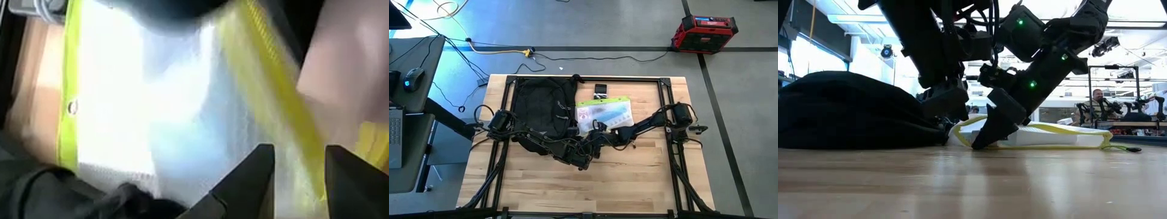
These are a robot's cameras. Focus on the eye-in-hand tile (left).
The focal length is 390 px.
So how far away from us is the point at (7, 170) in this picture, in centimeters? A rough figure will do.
30 cm
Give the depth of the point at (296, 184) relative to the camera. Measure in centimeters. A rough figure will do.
17 cm
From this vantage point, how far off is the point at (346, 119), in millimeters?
151 mm
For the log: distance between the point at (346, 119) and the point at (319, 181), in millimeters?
29 mm
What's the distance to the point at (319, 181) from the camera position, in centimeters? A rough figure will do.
16 cm
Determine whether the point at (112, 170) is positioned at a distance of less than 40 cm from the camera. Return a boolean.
true
